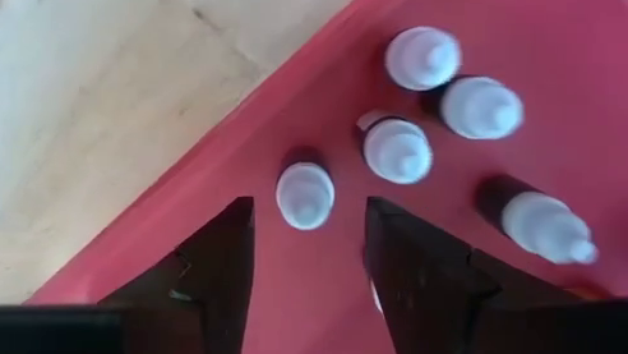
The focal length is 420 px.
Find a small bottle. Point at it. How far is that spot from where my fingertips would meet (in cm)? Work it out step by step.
Where the fingertips would meet: at (318, 220), depth: about 10.9 cm
Small bottle: at (531, 216), depth: about 12.0 cm
Ahead = object depth - fingertip depth = 12.0 - 10.9 = 1.1 cm
Right of the fingertips: about 6.3 cm
Down from the fingertips: about 0.1 cm
Straight-line distance = sqrt(ahead^2 + right^2 + down^2) = sqrt(1.1^2 + 6.3^2 + 0.1^2) = 6.4 cm
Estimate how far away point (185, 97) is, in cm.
15.5
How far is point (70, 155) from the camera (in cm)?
16.2
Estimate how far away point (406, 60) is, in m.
0.11
